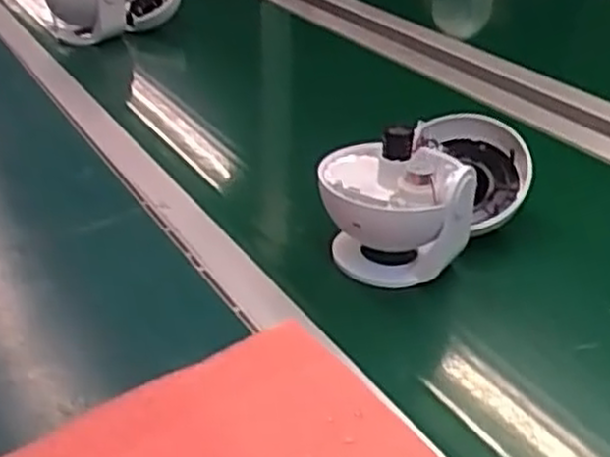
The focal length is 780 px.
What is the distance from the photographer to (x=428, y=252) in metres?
0.633

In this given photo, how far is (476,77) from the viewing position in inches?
40.20

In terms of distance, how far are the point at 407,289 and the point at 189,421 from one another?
22.1 cm

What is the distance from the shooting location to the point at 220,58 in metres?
1.221

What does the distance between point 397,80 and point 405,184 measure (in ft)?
1.781

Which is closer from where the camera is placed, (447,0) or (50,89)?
(50,89)

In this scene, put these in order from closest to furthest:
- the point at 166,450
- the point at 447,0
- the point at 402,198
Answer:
the point at 166,450 → the point at 402,198 → the point at 447,0

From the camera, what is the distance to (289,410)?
0.487 meters

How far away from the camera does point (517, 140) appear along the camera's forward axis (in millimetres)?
682

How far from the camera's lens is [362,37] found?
1155 mm

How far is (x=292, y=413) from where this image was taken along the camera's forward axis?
0.485 m

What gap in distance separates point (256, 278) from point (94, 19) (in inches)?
25.79

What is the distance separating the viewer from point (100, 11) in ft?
3.577

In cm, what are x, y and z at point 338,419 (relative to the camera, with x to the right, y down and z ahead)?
(2.0, 11.7, 47.8)

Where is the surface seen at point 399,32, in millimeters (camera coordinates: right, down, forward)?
(140, -293, 1180)

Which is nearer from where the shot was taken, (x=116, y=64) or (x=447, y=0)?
(x=116, y=64)

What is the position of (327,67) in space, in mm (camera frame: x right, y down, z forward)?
(33, -235, 1142)

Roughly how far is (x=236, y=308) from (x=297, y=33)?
0.708 metres

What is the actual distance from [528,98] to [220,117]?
1.537 ft

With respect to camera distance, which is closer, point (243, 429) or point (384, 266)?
point (243, 429)

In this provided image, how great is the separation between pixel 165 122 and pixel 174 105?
34 millimetres

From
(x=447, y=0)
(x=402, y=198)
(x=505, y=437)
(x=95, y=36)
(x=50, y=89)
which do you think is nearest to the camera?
(x=402, y=198)

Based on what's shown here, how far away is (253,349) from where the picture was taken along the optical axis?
534 millimetres
